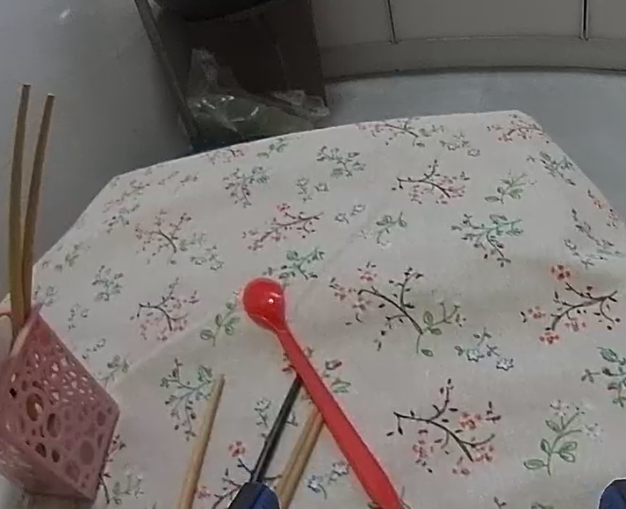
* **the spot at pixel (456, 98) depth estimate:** 104cm
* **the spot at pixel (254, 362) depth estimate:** 33cm
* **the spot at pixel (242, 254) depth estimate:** 40cm
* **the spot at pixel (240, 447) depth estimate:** 29cm
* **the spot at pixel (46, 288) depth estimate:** 46cm
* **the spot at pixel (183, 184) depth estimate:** 49cm
